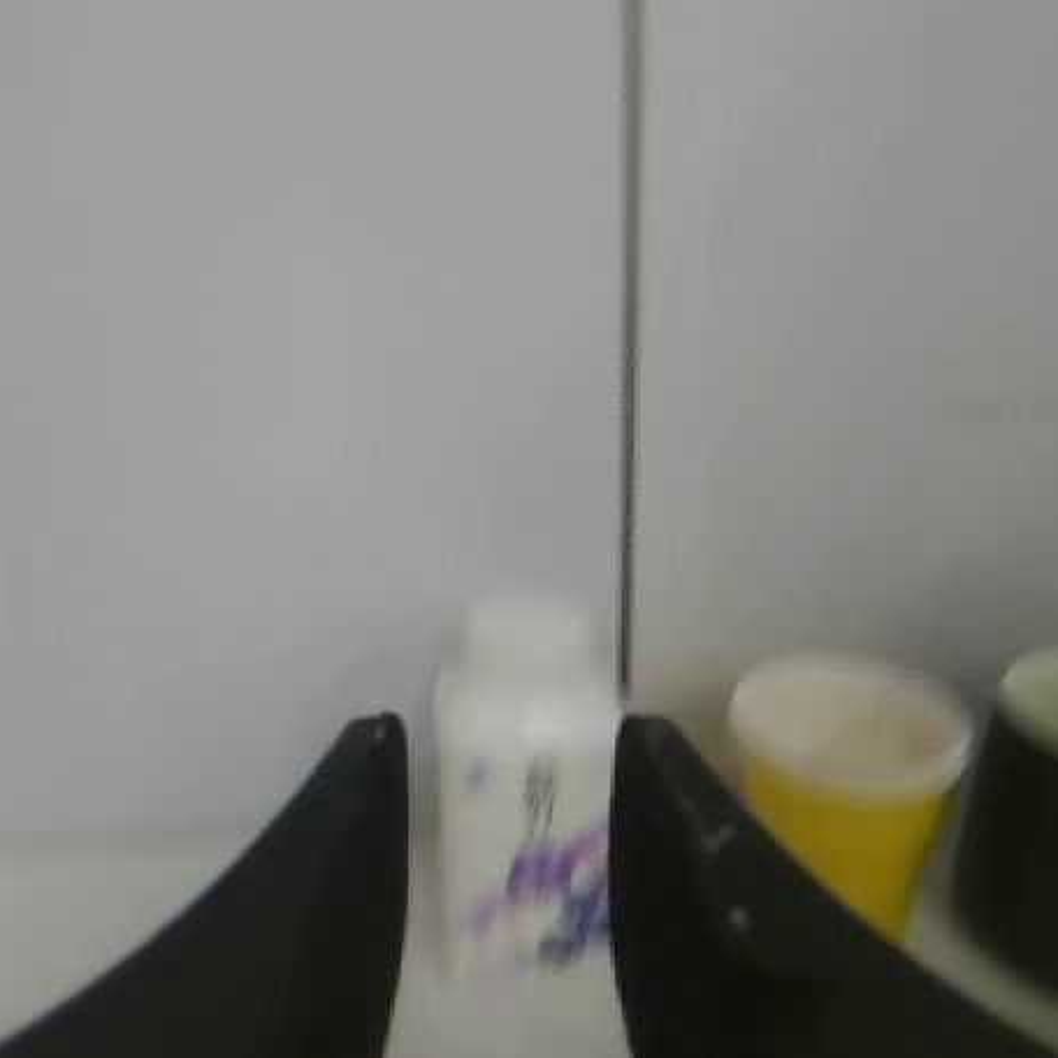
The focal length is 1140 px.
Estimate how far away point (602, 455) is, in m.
0.400
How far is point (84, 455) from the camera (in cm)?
37.8
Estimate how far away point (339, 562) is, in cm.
40.3
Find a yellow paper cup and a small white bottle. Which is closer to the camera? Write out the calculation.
Yellow paper cup: at (852, 743), depth ~ 36.6 cm
Small white bottle: at (527, 697), depth ~ 32.6 cm
Compare the depths: 32.6 < 36.6
Closer: small white bottle
